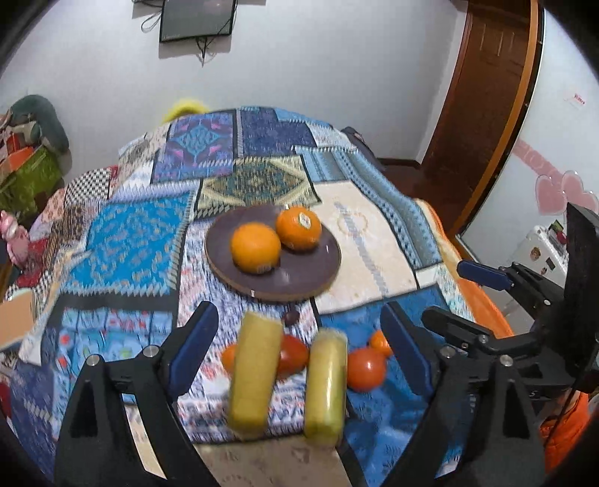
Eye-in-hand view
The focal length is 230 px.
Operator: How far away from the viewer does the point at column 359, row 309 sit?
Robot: About 28.2 cm.
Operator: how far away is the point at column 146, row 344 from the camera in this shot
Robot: About 19.2 cm.
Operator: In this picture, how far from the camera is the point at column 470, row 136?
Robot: About 143.2 cm.
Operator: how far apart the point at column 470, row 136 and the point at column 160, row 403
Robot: About 226.3 cm.
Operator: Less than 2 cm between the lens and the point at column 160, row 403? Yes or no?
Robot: No.
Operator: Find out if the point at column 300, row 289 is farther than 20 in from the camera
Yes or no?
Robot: No.
